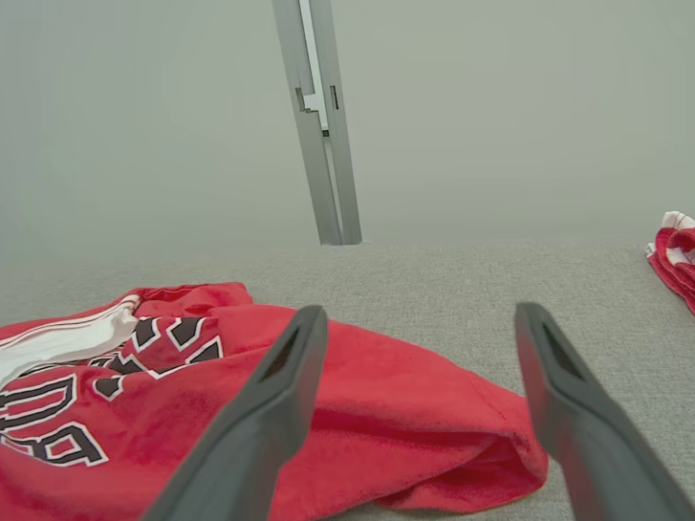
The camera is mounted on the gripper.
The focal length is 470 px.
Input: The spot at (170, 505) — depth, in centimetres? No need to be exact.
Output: Roughly 6 centimetres
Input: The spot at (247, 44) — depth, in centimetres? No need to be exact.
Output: Roughly 74 centimetres
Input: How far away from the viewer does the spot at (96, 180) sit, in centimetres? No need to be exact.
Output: Roughly 88 centimetres
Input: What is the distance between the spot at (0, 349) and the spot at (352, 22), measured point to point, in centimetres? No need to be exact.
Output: Roughly 59 centimetres
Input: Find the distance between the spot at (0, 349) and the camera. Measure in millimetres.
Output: Roughly 356 millimetres
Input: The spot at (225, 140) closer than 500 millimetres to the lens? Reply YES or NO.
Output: NO
